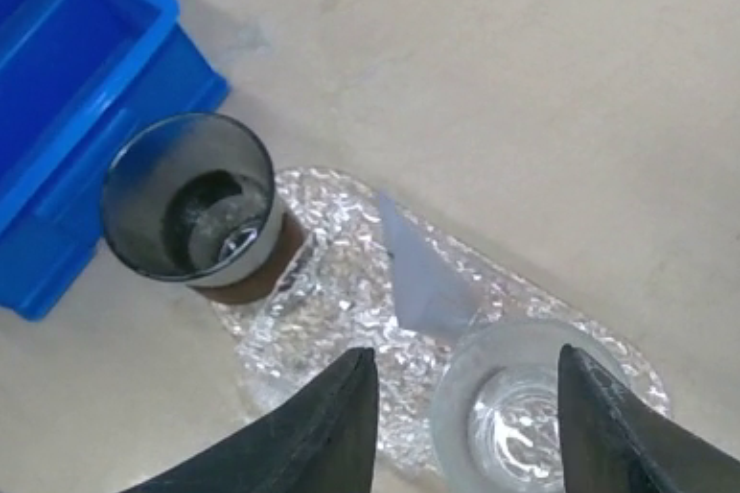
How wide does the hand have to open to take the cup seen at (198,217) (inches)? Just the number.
3.8
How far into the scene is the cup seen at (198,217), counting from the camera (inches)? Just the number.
15.8
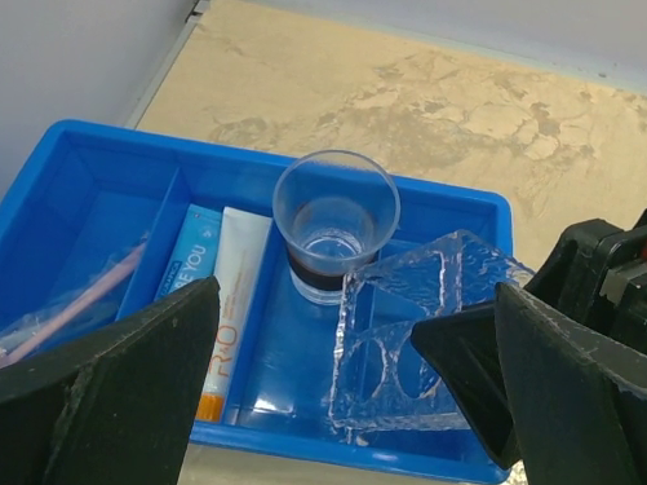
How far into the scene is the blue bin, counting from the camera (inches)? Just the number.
16.7
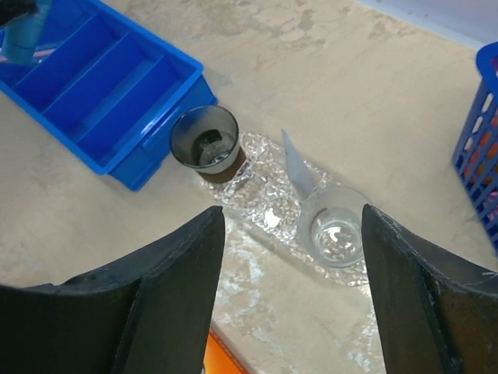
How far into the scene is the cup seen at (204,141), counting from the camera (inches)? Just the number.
18.5
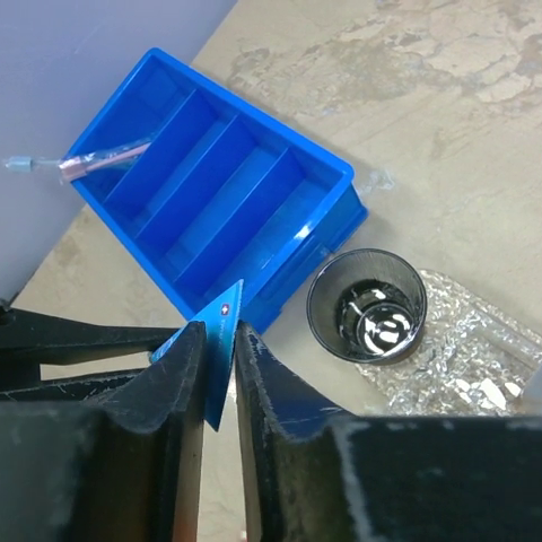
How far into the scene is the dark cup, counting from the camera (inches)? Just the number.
14.7
